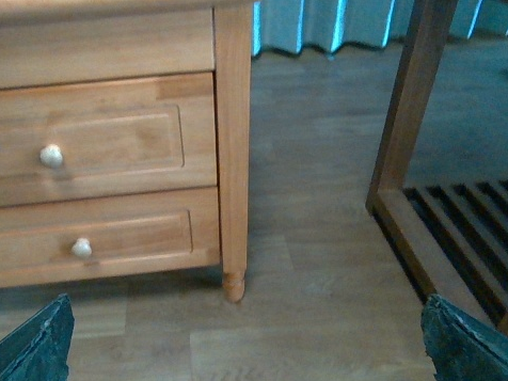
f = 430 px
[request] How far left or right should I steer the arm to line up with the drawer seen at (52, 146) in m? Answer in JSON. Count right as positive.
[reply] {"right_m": -0.18}
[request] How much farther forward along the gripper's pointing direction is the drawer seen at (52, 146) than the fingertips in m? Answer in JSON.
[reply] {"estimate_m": 0.36}
